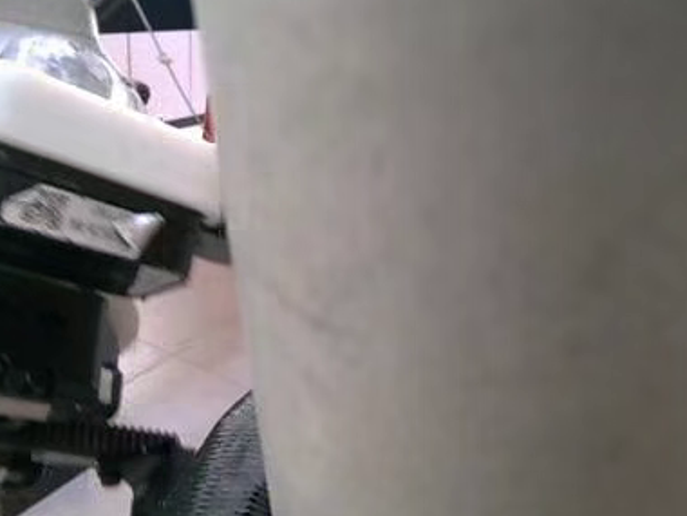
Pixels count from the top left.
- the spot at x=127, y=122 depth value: 14.2 cm
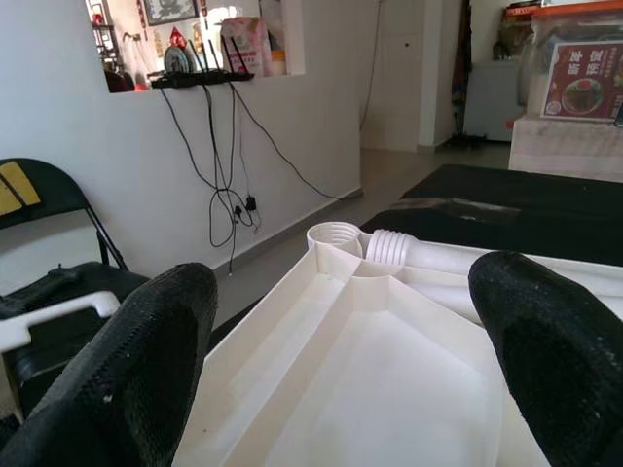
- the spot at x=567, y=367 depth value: 6.8 cm
